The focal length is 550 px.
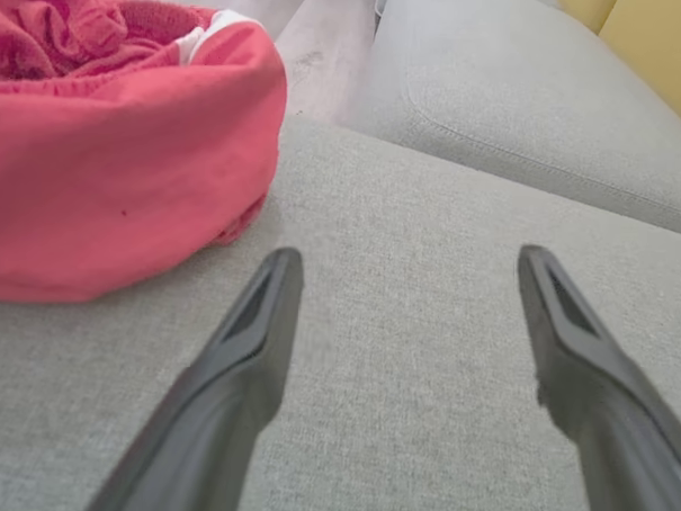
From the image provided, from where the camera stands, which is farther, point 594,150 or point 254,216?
point 594,150

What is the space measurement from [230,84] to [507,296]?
178 millimetres

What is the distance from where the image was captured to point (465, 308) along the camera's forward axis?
0.278 metres

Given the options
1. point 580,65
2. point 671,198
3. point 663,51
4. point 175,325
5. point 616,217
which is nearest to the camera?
point 175,325

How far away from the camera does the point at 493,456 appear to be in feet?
0.712

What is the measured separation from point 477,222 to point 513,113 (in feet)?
1.116

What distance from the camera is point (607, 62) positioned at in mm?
1040

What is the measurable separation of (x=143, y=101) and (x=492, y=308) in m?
0.191

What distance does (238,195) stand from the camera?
245 mm

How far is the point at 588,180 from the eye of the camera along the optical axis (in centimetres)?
61.2

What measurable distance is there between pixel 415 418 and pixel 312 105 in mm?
1196

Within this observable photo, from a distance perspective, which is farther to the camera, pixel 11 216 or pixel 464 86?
pixel 464 86

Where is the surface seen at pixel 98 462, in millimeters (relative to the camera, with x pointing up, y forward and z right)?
(-64, 184, -75)

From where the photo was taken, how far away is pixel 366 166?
37.8 cm

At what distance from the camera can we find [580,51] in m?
1.019

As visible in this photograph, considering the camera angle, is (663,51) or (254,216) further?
(663,51)

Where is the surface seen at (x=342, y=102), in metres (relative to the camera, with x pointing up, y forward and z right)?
(0.391, 1.395, 0.008)

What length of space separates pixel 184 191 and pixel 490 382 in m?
0.154

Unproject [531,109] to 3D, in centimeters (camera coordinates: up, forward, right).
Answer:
(18.2, 65.3, 23.8)

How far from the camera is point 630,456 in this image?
65 millimetres

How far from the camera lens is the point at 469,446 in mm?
218

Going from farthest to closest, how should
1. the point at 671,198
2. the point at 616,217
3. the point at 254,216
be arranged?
the point at 671,198, the point at 616,217, the point at 254,216

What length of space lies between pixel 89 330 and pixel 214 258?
0.062 metres
